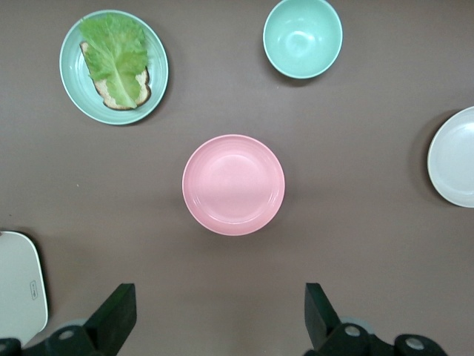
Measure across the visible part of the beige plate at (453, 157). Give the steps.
Physical span ~ 16.5 cm
Edges: (450, 117), (450, 202)
Span in pixels = 202 - 117 = 85 px
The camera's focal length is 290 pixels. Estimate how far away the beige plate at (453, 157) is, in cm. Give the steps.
Depth = focal length * physical span / span in pixels = 290 * 16.5 / 85 = 56.3 cm
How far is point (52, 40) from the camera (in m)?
0.54
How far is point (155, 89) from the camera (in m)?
0.54
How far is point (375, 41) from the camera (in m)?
0.53
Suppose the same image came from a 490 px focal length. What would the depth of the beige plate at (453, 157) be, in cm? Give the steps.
Depth = focal length * physical span / span in pixels = 490 * 16.5 / 85 = 95.1 cm
